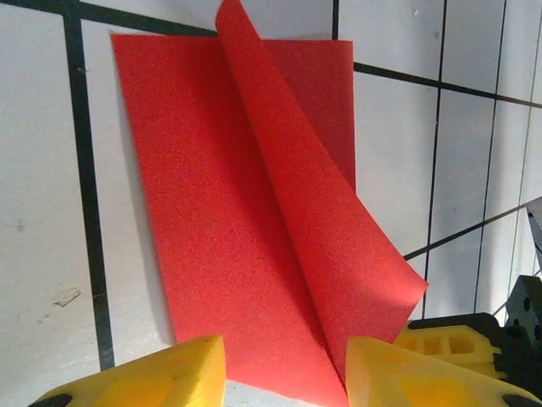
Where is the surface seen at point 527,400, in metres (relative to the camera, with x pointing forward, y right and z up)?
(0.061, 0.043, -0.033)

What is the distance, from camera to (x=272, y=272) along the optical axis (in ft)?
0.48

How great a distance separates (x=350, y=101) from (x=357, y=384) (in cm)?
12.0

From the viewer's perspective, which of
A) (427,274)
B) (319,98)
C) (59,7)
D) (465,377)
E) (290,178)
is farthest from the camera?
(427,274)

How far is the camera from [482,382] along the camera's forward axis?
0.218 feet

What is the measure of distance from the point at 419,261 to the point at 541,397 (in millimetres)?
108

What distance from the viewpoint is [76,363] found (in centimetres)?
10.1

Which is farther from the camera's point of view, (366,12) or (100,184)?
(366,12)

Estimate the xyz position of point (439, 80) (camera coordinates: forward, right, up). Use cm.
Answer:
(22.3, 9.9, 7.2)

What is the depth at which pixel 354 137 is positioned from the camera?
0.562 ft

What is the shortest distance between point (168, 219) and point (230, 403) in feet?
0.25

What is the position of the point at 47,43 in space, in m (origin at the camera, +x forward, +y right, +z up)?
(0.089, -0.051, 0.037)

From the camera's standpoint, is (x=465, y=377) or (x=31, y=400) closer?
(x=465, y=377)

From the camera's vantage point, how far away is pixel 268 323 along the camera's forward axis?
0.481 feet

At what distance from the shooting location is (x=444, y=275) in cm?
26.6

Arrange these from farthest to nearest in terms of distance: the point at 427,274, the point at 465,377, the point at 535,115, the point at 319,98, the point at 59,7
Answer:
the point at 535,115 → the point at 427,274 → the point at 319,98 → the point at 59,7 → the point at 465,377

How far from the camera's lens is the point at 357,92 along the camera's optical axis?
6.74 inches

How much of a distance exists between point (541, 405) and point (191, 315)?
9.5 centimetres

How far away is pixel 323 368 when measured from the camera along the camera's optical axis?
170 mm

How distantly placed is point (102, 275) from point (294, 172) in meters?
0.07

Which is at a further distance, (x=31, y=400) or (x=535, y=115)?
(x=535, y=115)

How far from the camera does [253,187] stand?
0.14m

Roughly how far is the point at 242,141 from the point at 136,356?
75 millimetres
